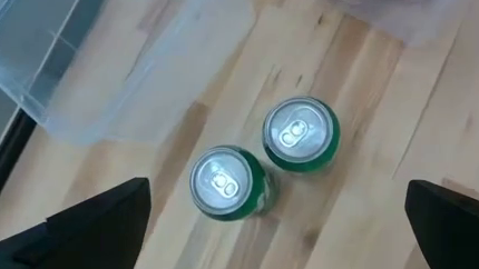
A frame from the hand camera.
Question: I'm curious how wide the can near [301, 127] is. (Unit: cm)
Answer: Looks like 6.2 cm.

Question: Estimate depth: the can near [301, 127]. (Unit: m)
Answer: Around 0.290 m.

